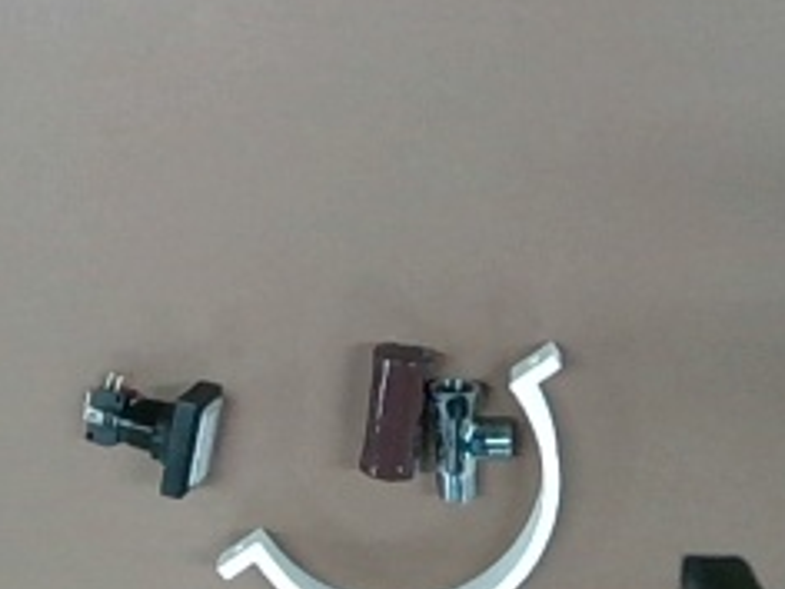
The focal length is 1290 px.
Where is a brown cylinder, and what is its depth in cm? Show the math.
Pixel: (404, 361)
Endpoints: (381, 476), (408, 343)
Size in the image = √((408 - 381)² + (476 - 343)²) = 136 px
Actual size ≈ 6.5 cm
Distance = focal length × actual size / size in the image = 1290 × 6.5 / 136 = 61.7 cm
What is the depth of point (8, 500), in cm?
65.8
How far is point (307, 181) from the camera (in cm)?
62.9
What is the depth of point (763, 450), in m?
0.634
